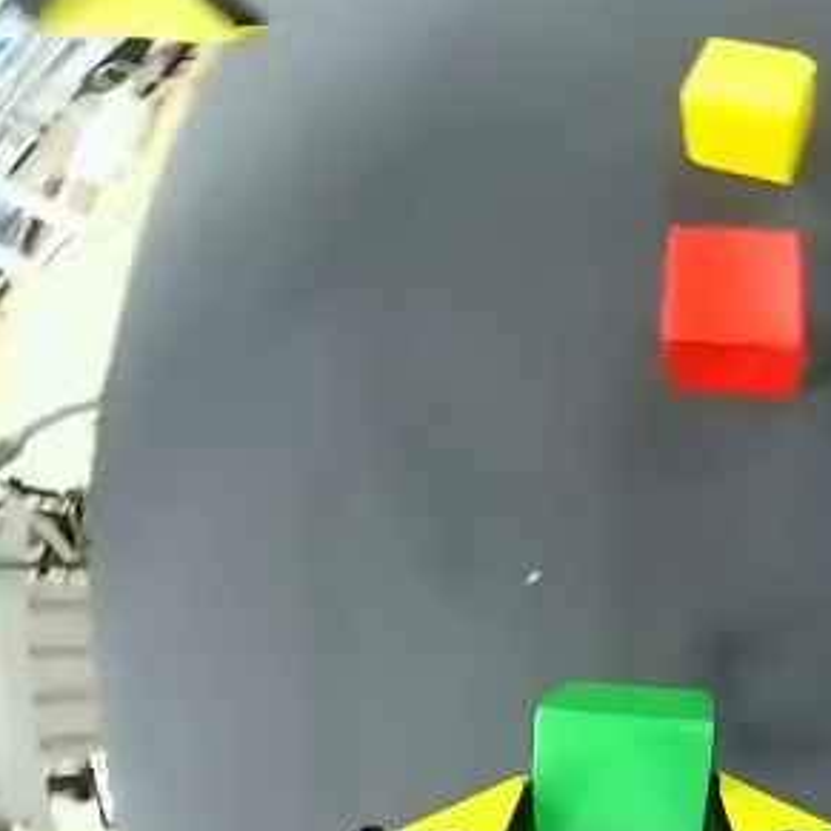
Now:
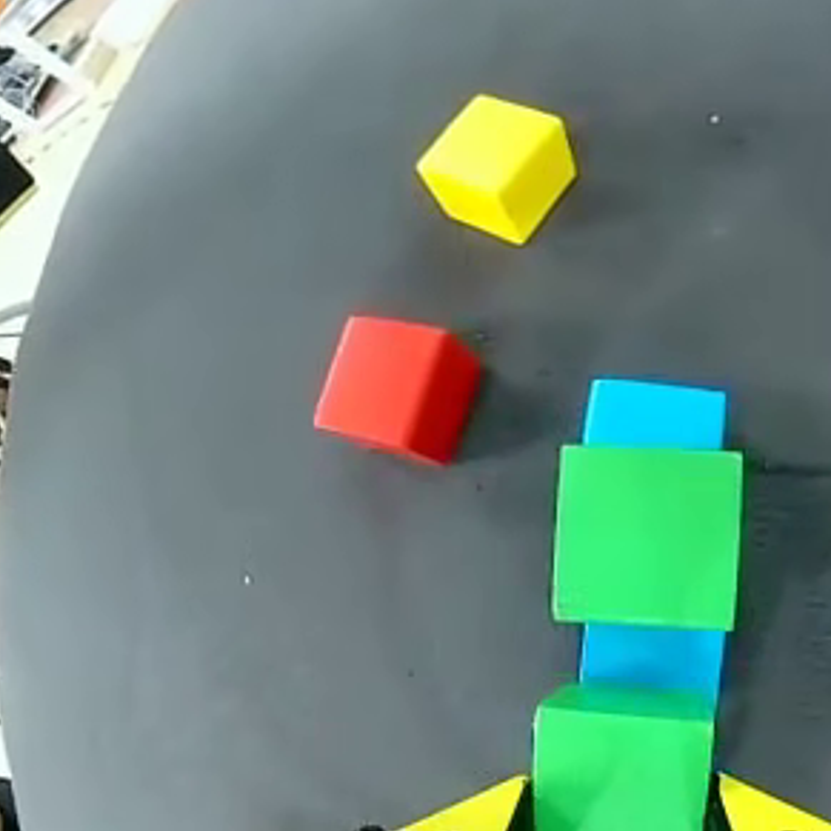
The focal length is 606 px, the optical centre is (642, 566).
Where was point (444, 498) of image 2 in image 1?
[792, 427]
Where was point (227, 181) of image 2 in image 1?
[369, 167]
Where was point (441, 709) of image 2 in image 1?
out of view
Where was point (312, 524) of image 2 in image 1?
[619, 486]
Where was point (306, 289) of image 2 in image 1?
[534, 243]
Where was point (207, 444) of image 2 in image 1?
[425, 427]
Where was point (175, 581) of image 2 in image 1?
[398, 605]
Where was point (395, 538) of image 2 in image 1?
[742, 480]
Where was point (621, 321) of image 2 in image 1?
out of view
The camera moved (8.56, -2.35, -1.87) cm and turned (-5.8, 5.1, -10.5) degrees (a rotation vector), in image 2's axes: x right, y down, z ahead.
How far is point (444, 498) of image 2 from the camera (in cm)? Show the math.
Match in image 1: (792, 427)
Lens distortion: too large to triangulate
Estimated depth ≈ 16.0 cm
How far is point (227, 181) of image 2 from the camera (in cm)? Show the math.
Match in image 1: (369, 167)
Lens distortion: too large to triangulate
Estimated depth ≈ 16.6 cm
